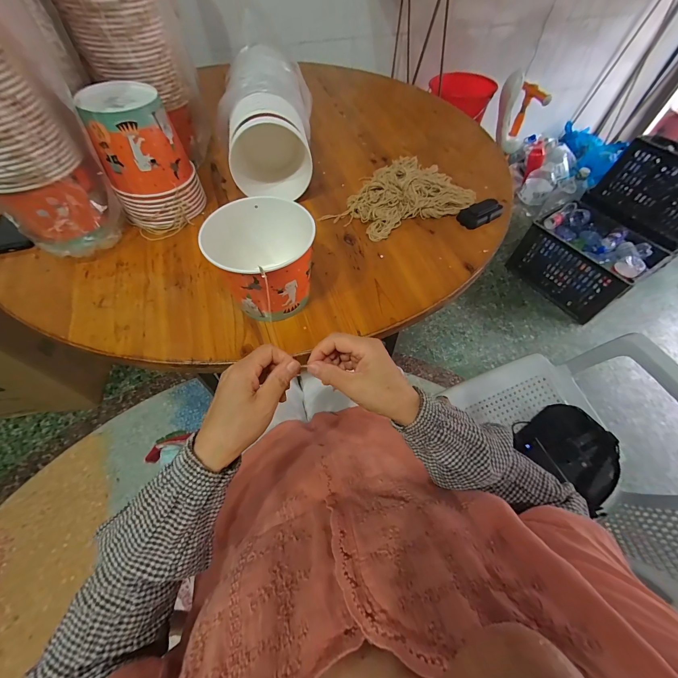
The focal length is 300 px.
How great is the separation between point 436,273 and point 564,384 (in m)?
0.56

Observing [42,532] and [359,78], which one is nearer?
[42,532]

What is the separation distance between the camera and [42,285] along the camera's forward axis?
550mm

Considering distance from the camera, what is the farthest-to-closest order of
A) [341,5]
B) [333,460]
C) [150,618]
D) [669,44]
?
[669,44]
[341,5]
[333,460]
[150,618]

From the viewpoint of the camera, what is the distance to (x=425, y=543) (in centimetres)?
25.4

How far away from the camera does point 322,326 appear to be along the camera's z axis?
509mm

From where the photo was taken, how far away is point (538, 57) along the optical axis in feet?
6.40

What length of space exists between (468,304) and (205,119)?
1.30m

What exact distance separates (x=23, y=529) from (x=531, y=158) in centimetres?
288.2

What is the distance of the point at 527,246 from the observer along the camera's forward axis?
1517 millimetres

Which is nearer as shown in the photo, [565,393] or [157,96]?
[157,96]

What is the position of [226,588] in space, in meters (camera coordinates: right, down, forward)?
(-0.096, 0.212, 0.255)

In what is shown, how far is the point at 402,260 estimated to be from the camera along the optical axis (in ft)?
1.96

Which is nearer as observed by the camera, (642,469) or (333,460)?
(333,460)

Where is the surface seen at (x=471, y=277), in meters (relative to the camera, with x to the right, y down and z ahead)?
(0.255, -0.119, 0.578)

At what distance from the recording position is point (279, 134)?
664mm

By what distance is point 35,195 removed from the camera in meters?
0.50

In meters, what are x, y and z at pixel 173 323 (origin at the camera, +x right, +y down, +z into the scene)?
(-0.280, -0.025, 0.507)

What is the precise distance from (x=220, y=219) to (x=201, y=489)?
1.260ft

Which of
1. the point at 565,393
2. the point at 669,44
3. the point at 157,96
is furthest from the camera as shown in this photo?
the point at 669,44

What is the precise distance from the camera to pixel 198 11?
3.658ft

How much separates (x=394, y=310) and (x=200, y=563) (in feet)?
1.40

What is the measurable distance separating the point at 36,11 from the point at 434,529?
88.8cm
